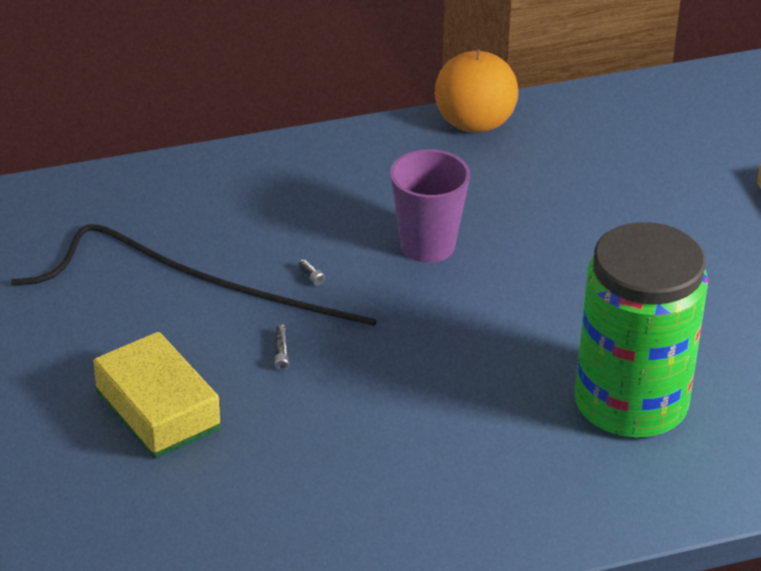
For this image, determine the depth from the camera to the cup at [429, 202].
5.5 feet, roughly.

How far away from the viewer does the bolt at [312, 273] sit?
About 5.6 feet from the camera.

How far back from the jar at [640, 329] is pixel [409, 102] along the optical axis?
Pixel [409, 102] is farther by 6.8 feet.

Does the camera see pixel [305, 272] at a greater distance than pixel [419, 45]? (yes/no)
no

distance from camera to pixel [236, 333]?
Roughly 5.4 feet from the viewpoint.

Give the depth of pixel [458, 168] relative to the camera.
5.6 feet, roughly.

